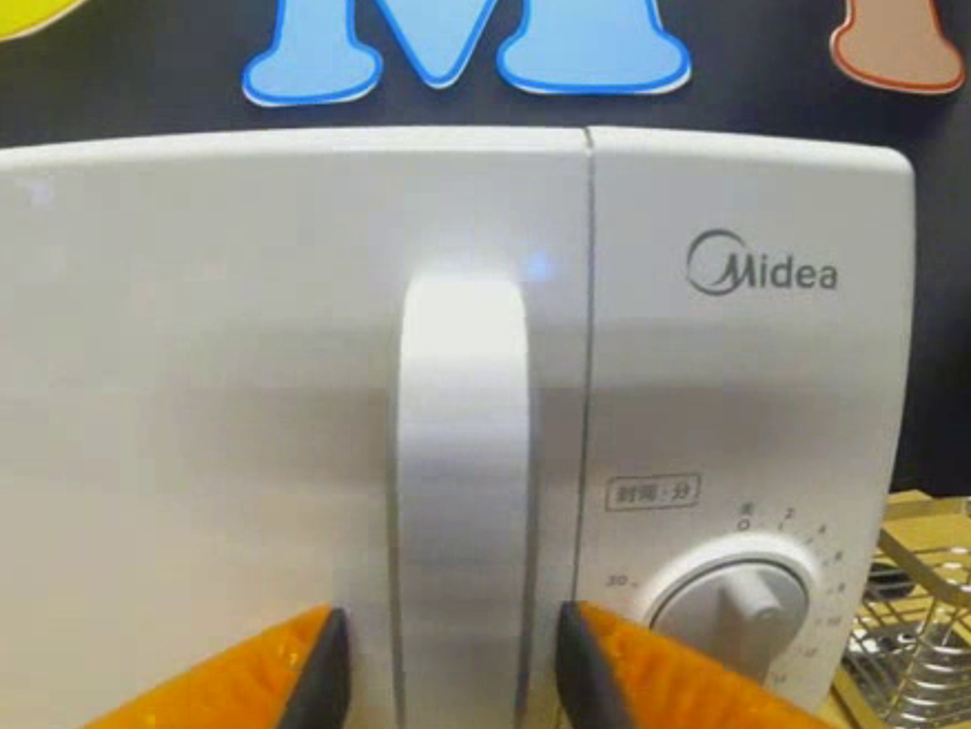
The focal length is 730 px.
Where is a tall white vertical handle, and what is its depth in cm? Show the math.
Pixel: (464, 428)
Edge pixels: (393, 570), (526, 570)
Apparent span = 526 − 393 = 133 px
Physical span ≈ 2.0 cm
Depth = focal length × physical span ÷ apparent span = 730 × 2.0 ÷ 133 = 11.0 cm
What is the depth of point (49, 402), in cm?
13.1
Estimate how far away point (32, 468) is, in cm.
13.3
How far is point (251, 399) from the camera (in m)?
0.130
